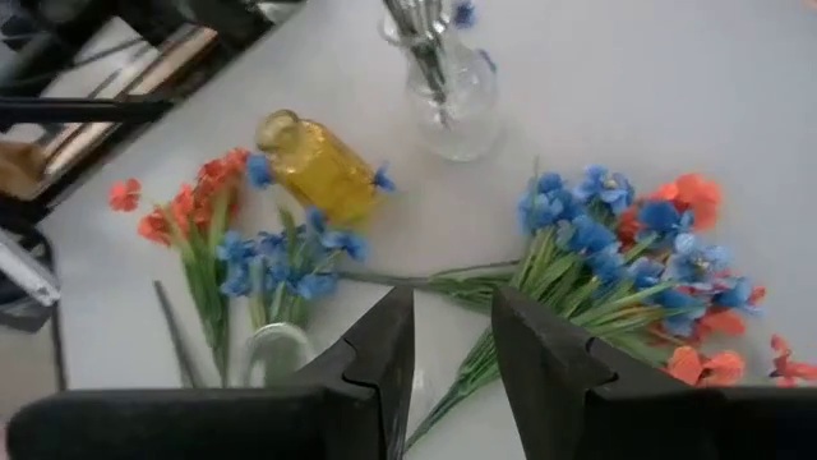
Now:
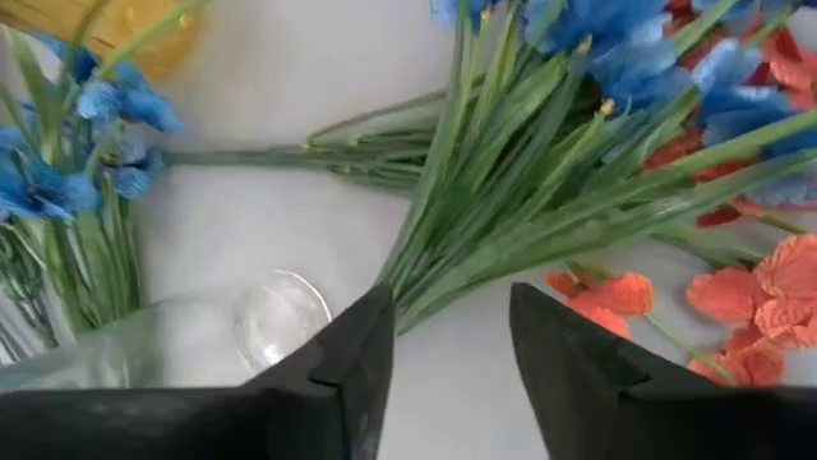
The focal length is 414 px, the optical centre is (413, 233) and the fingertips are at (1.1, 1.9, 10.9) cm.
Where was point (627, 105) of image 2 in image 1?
[604, 279]
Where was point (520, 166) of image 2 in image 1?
[551, 301]
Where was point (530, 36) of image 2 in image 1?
[559, 243]
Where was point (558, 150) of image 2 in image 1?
[570, 297]
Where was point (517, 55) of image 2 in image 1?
[553, 250]
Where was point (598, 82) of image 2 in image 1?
[590, 267]
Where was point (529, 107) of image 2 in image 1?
[556, 275]
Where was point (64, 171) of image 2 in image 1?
[303, 271]
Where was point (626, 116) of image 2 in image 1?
[603, 284]
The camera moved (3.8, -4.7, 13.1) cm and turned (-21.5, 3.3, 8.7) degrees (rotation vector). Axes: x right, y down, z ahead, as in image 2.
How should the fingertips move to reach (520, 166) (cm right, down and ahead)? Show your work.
In image 1: (551, 301)
Lens distortion: small
With the camera's turn undone = (551, 301) rotated by (21.5, -3.3, -8.7) degrees = (524, 124)
Disparity in y = 124 − 166 = -42 px
Pixels from centre = 124 − 233 = -109 px
Depth = (focal length × move down − pixels from centre × move ahead) / disparity = (414 × (-4.7) − (-109) × 13.1) / (-42) = (-1945.8 − (-1427.9)) / (-42) = -517.9 / (-42) = 12.3 cm
Right of the camera = (x − centre x) × depth / focal length = (520 − 413) × 12.3 / 414 = 3.2 cm
Down from the camera = (y − centre y) × depth / focal length = (166 − 233) × 12.3 / 414 = -2.0 cm
From the fingertips = (right, down, depth) − fingertips = (3.2, -2.0, 12.3) − (1.1, 1.9, 10.9) = (2.1, -3.9, 1.4) cm
Would the fingertips close on that exact spot? no
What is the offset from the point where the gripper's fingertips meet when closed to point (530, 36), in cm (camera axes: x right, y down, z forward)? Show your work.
In image 1: (559, 243)
Lens distortion: small, but there's too little parallax to triangulate reliably
Depth by eye ≈ 12.7 cm
Right of the camera = (x − centre x) × depth / focal length = (530 − 413) × 12.7 / 414 = 3.6 cm
Down from the camera = (y − centre y) × depth / focal length = (36 − 233) × 12.7 / 414 = -6.0 cm
From the fingertips = (right, down, depth) − fingertips = (3.6, -6.0, 12.7) − (1.1, 1.9, 10.9) = (2.5, -7.9, 1.8) cm
Would the fingertips close on that exact spot? no
